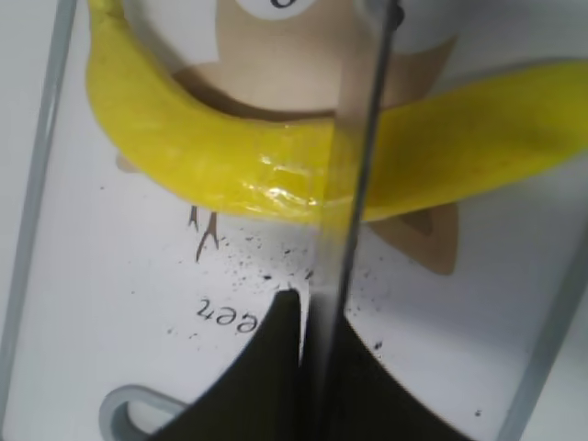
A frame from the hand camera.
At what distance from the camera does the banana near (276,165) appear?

approximately 0.142 metres

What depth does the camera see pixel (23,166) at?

approximately 0.198 metres

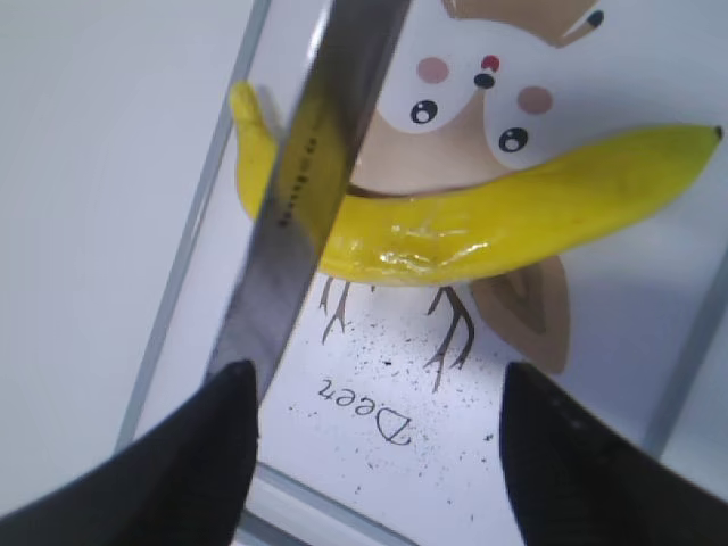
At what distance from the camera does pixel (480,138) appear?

approximately 0.228 metres

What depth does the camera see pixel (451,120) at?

approximately 0.230 metres

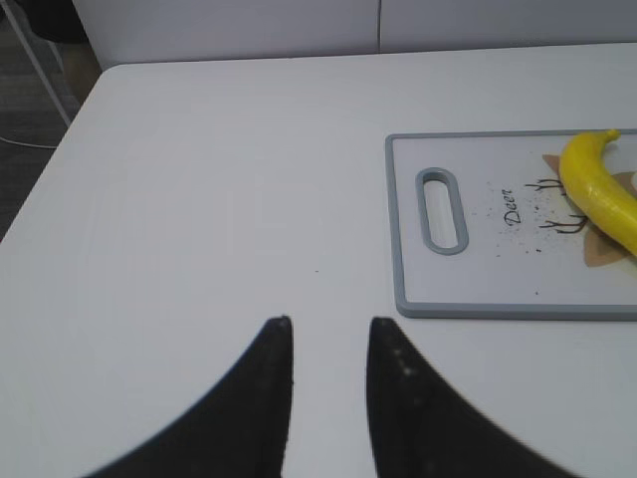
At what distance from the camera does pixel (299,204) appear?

approximately 0.482 metres

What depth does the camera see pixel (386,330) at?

approximately 0.110 metres

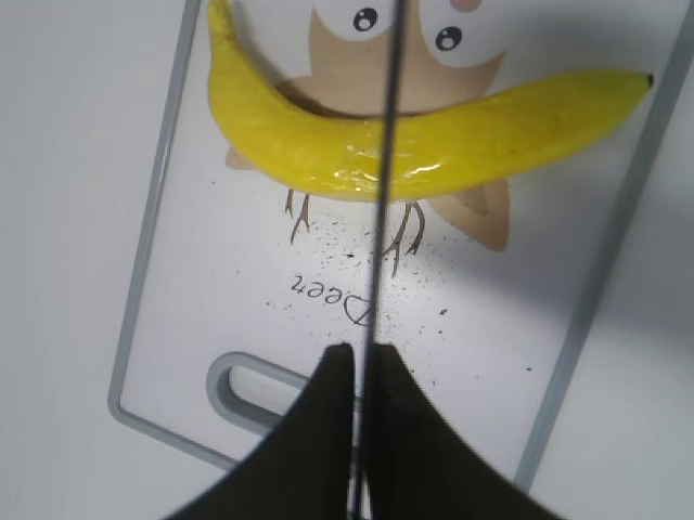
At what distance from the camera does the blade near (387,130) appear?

approximately 0.213 metres

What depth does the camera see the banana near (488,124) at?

approximately 0.202 metres

